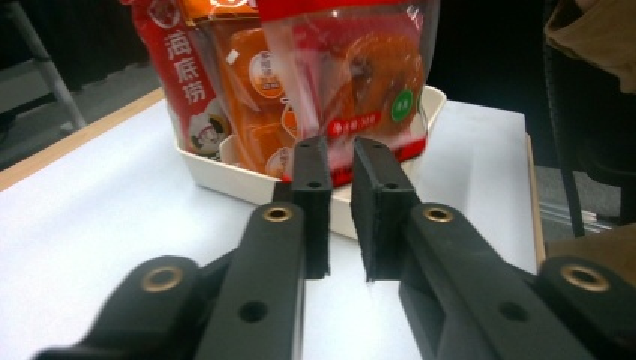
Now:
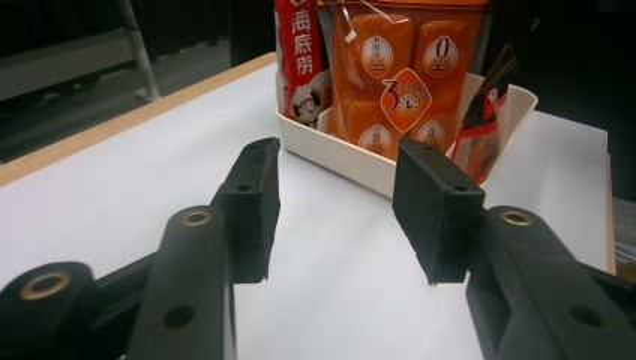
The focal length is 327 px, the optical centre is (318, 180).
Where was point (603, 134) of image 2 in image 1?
[520, 117]
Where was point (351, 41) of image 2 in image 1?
[235, 61]
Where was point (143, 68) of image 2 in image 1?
[63, 100]
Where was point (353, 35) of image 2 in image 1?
[235, 54]
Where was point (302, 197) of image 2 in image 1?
[216, 237]
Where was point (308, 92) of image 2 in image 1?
[206, 120]
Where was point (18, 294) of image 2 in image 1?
on the gripper
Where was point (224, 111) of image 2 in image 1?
[129, 148]
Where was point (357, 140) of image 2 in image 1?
[264, 167]
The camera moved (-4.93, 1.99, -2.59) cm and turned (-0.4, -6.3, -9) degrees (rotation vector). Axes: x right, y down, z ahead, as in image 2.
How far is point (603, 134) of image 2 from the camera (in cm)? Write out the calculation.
In image 1: (520, 117)
Lens distortion: small
Corrected for the turn = (520, 117) rotated by (0.4, 6.3, 9) degrees = (582, 147)
Parallax in x = 582 - 603 = -21 px
Pixels from centre = 582 - 318 = 264 px
Depth = (focal length × move right - pixels from centre × move ahead) / parallax = (327 × (-4.93) - 264 × (-2.59)) / (-21) = (-1612.11 - (-683.76)) / (-21) = -928.35 / (-21) = 44.2 cm
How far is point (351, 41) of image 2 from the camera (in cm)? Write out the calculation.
In image 1: (235, 61)
Lens distortion: small
Corrected for the turn = (235, 61) rotated by (0.4, 6.3, 9) degrees = (291, 52)
Parallax in x = 291 - 351 = -60 px
Pixels from centre = 291 - 318 = -27 px
Depth = (focal length × move right - pixels from centre × move ahead) / parallax = (327 × (-4.93) - (-27) × (-2.59)) / (-60) = (-1612.11 - 69.93) / (-60) = -1682.04 / (-60) = 28.0 cm
